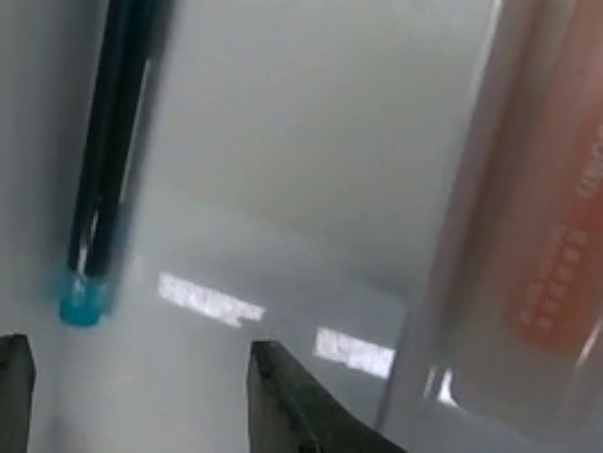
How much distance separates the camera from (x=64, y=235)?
18.0 centimetres

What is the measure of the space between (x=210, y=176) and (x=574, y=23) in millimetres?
70

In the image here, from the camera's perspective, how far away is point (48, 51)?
15.7 centimetres

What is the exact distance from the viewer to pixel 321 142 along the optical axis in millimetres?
162

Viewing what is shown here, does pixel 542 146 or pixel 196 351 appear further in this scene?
pixel 196 351

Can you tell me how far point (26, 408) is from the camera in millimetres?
143

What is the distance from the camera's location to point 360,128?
0.159 metres

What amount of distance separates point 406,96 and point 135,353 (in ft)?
0.266

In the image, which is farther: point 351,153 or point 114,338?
point 114,338

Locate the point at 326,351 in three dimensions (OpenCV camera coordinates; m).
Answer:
(0.004, 0.024, 0.174)

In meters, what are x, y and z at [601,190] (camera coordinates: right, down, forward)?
(0.044, -0.005, 0.139)

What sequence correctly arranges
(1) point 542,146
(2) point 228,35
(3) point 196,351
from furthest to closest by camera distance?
(3) point 196,351, (2) point 228,35, (1) point 542,146

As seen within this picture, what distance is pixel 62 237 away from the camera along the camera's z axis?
0.590ft

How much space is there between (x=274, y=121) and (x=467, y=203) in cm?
3.7

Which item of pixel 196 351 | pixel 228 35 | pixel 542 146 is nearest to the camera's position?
pixel 542 146

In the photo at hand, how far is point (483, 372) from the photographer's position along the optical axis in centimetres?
16.0

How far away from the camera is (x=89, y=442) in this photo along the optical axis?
0.665 ft

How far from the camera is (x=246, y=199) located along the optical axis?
171 mm

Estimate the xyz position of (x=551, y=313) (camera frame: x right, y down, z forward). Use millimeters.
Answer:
(39, 14, 146)

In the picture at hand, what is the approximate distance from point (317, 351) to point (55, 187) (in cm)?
6.0

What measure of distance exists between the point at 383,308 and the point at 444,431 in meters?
0.025

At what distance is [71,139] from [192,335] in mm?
47
